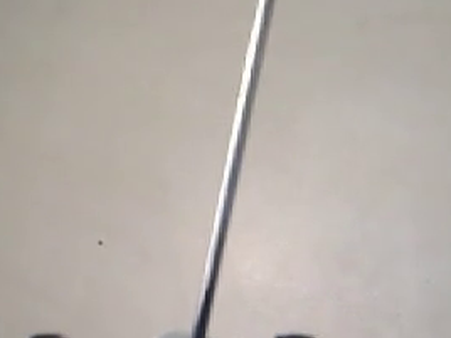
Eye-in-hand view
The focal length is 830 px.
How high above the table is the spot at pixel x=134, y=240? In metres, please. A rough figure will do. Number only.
0.00
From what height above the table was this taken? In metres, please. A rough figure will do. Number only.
0.31
